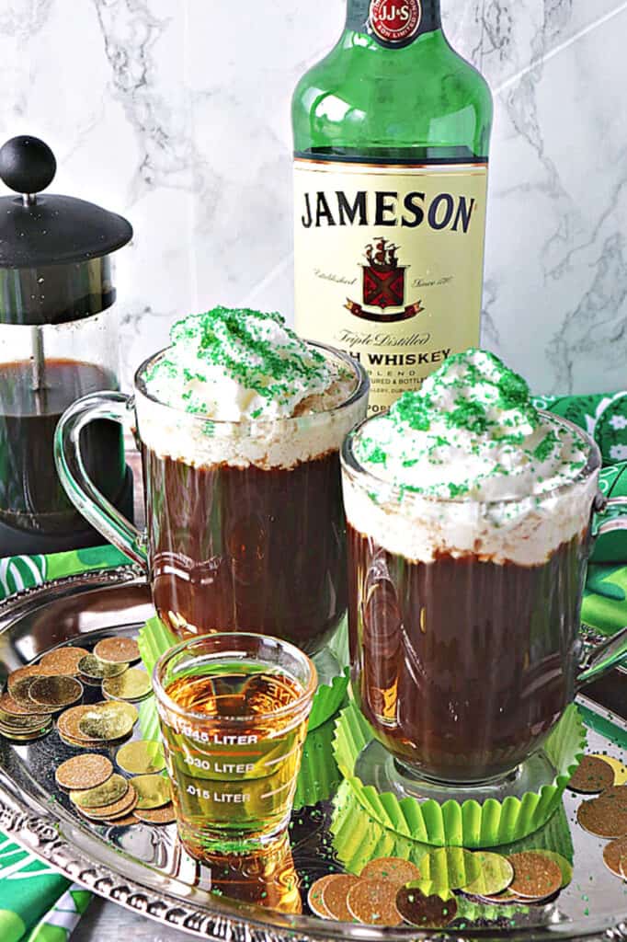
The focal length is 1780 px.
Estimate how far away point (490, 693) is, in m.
0.520
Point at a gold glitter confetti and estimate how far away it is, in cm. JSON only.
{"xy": [101, 793], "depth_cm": 55.4}
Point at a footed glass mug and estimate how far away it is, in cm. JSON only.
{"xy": [230, 511], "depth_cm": 56.2}
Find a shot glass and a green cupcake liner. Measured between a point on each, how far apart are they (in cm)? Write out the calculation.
Shot glass: pixel (233, 738), depth ≈ 52.1 cm
Green cupcake liner: pixel (469, 812), depth ≈ 52.7 cm
Offset in the image plane ≈ 7.4 cm
Depth offset = 52.7 - 52.1 = 0.6 cm
Straight-line distance = √(offset in the image plane² + depth offset²) = √(7.4² + 0.6²) = 7.4 cm
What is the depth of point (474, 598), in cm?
50.6
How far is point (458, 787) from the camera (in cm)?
55.1
